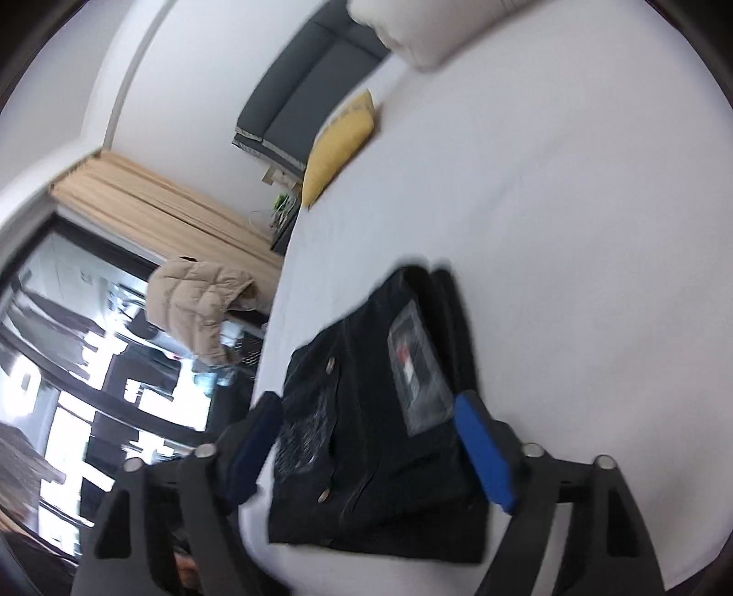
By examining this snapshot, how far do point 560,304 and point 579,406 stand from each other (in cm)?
6.6

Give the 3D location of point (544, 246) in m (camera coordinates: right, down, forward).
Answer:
(0.130, -0.048, 0.173)

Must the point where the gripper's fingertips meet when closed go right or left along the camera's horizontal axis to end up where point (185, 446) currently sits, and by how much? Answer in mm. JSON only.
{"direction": "left", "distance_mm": 1001}

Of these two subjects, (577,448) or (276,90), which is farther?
(276,90)

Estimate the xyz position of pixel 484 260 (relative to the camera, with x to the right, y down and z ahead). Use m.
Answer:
(0.098, -0.043, 0.219)

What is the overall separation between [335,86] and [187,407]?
3.247 m

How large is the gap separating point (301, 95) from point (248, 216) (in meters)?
1.249

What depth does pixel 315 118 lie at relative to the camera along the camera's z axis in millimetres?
1719

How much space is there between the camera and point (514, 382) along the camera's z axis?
157mm

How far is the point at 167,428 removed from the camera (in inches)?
46.45

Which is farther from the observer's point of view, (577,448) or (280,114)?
(280,114)

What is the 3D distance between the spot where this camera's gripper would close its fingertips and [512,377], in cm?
9.7

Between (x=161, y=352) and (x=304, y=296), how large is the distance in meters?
2.609

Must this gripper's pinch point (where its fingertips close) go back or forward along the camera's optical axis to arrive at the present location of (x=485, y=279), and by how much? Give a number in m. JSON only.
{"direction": "forward", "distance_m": 0.082}

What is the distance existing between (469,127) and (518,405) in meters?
0.370

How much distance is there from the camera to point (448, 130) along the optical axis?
0.369m

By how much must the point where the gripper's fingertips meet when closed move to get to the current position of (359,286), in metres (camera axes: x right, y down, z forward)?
(-0.010, -0.073, 0.260)

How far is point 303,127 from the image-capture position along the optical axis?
1766mm

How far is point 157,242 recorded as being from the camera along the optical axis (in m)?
1.505

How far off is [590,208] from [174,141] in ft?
9.195

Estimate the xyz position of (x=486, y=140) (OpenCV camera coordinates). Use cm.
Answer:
(14.9, -21.2, 28.0)

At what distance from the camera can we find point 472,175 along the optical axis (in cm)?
27.9

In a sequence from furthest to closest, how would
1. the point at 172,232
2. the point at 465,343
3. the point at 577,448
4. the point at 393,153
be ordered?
the point at 172,232
the point at 393,153
the point at 465,343
the point at 577,448

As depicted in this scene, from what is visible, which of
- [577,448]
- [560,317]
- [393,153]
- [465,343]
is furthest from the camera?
[393,153]

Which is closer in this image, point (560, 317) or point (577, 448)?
point (577, 448)

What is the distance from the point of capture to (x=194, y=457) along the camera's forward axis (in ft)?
0.209

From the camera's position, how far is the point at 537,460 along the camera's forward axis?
0.065m
